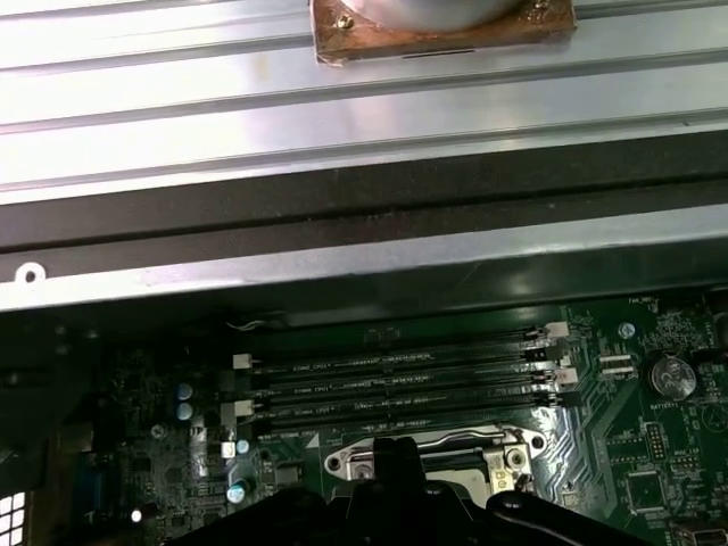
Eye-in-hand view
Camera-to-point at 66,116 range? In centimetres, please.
27.4
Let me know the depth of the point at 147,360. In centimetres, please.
22.0
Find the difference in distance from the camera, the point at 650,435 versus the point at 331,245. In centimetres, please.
13.2
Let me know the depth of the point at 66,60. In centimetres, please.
28.3
